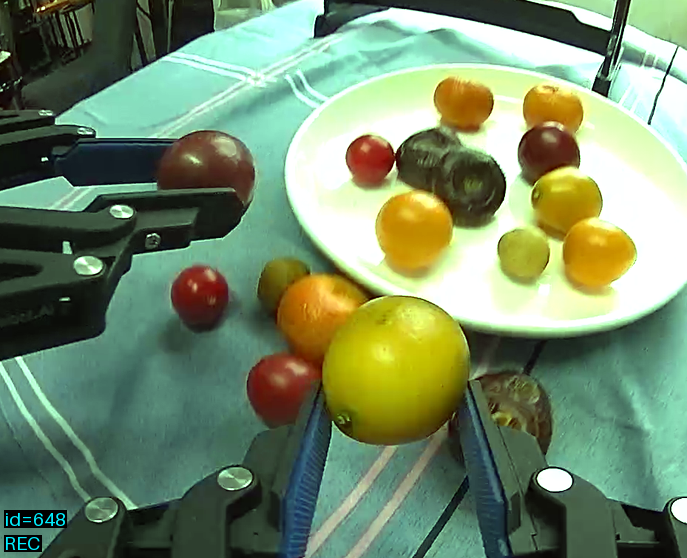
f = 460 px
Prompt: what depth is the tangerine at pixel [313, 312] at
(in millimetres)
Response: 188

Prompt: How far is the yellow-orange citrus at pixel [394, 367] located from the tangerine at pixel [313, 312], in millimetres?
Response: 89

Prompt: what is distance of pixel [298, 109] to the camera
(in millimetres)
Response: 364

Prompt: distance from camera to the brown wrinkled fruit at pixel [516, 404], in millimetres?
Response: 158

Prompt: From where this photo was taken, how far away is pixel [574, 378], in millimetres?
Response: 182

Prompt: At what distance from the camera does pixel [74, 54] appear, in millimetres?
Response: 2746

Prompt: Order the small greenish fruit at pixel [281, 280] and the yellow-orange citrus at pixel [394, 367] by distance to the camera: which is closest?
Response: yellow-orange citrus

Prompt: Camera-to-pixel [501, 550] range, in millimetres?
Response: 63

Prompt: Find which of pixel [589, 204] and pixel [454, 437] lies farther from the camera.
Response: pixel [589, 204]

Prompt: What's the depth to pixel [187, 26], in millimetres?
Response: 1518

